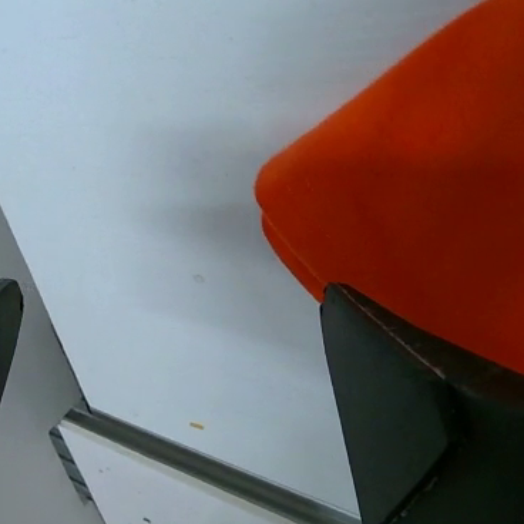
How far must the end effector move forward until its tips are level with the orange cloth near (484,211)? About 0.6 in, forward only.
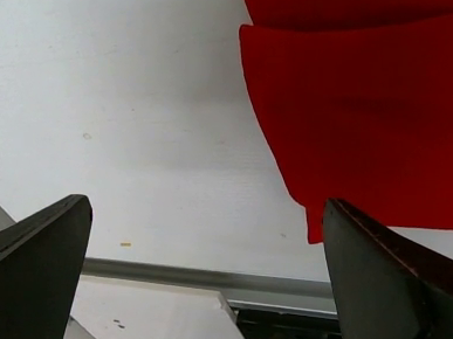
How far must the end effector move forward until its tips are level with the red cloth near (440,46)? About 1.6 in, forward only.
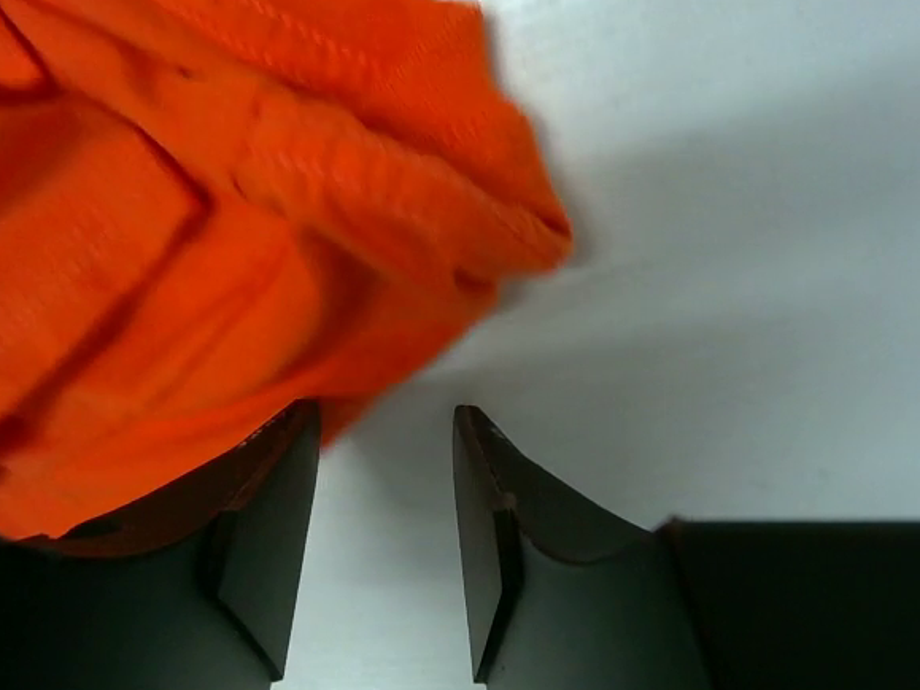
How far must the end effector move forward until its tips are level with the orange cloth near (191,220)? About 1.1 in, forward only.
